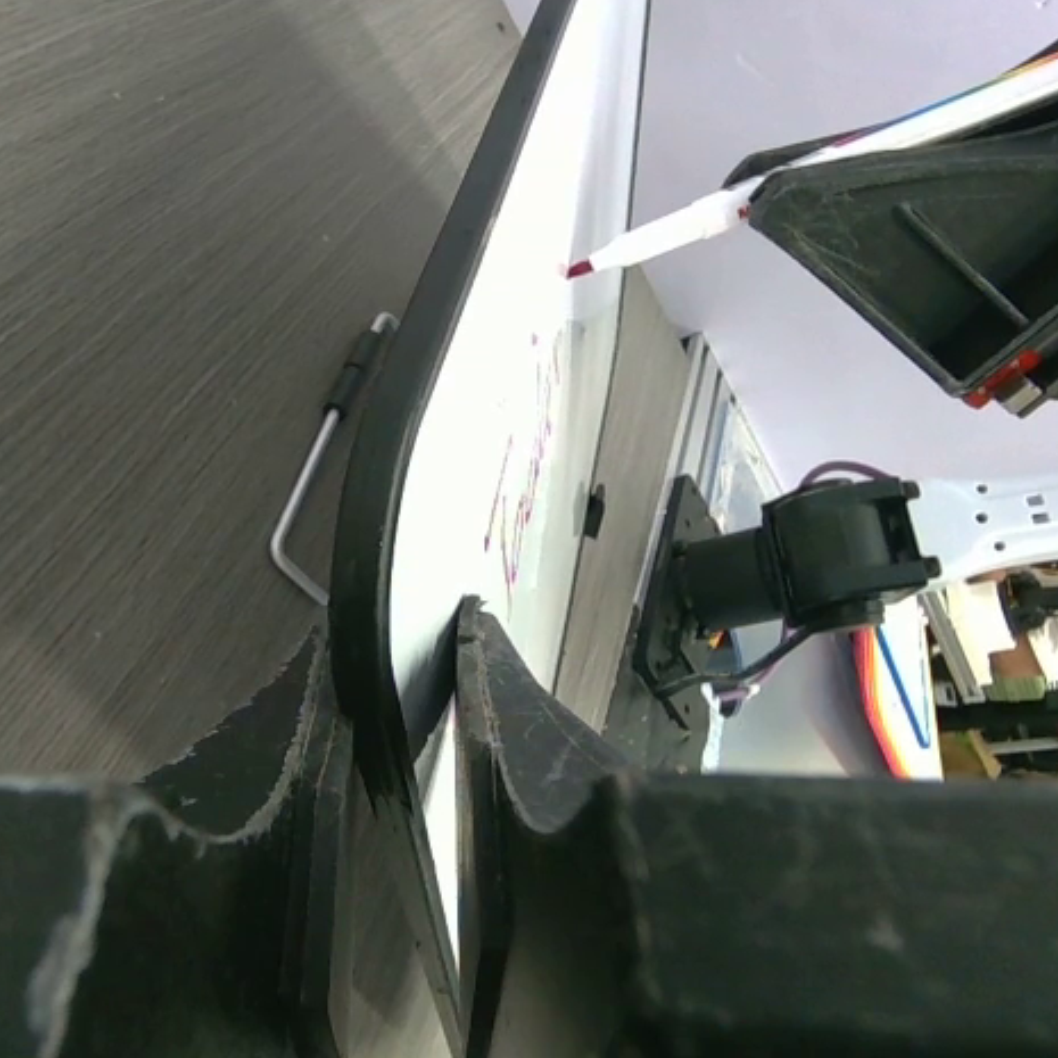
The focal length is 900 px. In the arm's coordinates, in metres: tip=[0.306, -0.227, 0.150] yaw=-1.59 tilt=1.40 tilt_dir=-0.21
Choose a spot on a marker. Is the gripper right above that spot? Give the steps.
Marker: pixel (674, 228)
Where the gripper would land: (4, 741)
Offset right in the image ≈ 0.068 m
Offset up in the image ≈ 0.116 m
Image right, in the arm's axes = (cos(yaw), sin(yaw)) = (cos(-1.59), sin(-1.59)) = (-0.019, -1.000)
Image up, in the arm's axes = (-sin(yaw), cos(yaw)) = (1.000, -0.019)
Move = offset right · image right + offset up · image up = 0.068 · (-0.019, -1.000) + 0.116 · (1.000, -0.019) = (0.115, -0.070) m
Goal = tip + move = (0.306, -0.227) + (0.115, -0.070) = (0.421, -0.297) m
Distance to move = √(0.115² + (-0.070)²) = 0.135 m
Lined up (within 0.02 m)? 0.135 ≥ 0.02, so no
